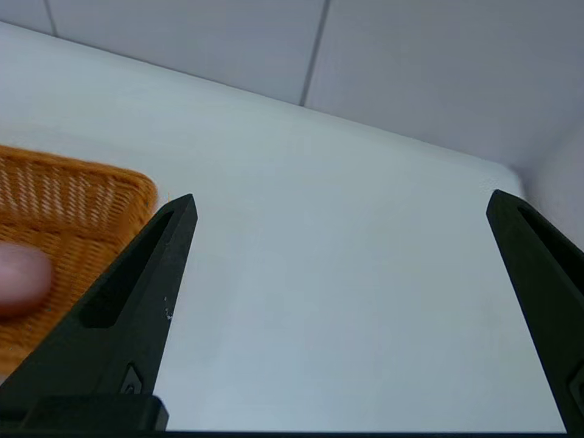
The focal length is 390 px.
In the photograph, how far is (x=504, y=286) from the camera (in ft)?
1.511

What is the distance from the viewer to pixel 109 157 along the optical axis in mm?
472

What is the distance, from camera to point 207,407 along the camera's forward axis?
0.315m

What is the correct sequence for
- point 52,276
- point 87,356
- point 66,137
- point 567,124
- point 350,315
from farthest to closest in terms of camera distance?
point 567,124
point 66,137
point 350,315
point 52,276
point 87,356

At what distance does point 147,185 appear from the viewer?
0.363m

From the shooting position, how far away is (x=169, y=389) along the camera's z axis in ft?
1.049

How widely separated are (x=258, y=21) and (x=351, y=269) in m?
0.349

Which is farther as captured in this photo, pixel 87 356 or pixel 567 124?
pixel 567 124

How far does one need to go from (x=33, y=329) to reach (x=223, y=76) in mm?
421

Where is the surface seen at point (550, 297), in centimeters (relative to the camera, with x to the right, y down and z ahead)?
(6.1, 1.8, 8.9)

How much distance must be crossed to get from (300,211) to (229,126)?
0.567 feet

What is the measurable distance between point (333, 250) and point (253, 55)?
310 millimetres

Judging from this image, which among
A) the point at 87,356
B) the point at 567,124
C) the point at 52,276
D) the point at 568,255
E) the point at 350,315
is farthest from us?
the point at 567,124

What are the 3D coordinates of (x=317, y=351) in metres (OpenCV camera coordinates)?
(0.024, 0.124, 0.363)

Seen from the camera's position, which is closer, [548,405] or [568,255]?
[568,255]

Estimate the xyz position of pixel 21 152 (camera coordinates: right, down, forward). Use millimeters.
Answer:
(-236, -58, 349)

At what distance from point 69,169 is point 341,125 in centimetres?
39.0

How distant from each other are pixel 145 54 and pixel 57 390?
62.7 centimetres

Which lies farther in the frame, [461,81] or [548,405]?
[461,81]

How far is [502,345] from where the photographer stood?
15.95 inches

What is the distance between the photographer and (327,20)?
0.510 metres

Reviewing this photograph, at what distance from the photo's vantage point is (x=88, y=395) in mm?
64

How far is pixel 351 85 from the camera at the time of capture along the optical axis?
56.1 cm
